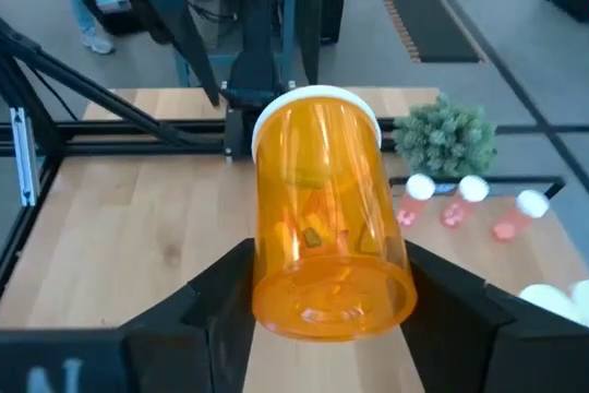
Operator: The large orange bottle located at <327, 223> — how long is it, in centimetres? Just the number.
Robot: 7.9
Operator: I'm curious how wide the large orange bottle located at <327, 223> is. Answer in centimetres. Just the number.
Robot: 3.6
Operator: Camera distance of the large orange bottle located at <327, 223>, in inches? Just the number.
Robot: 3.4
